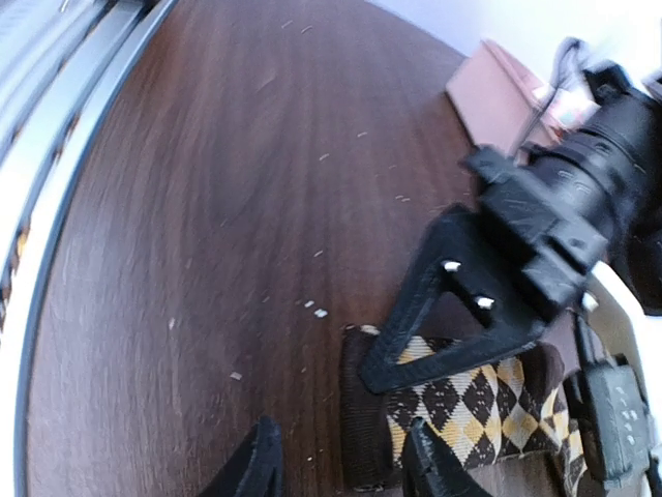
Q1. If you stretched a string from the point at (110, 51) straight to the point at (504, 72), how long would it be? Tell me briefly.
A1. The distance of the point at (110, 51) from the point at (504, 72) is about 13.8 in.

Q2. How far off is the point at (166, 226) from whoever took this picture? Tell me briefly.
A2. The range from the camera to the point at (166, 226) is 5.8 in.

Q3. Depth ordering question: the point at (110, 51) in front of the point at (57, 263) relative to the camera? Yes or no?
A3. no

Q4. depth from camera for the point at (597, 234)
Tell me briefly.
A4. The point at (597, 234) lies at roughly 3.7 in from the camera.

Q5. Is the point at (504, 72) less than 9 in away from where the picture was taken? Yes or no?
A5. no

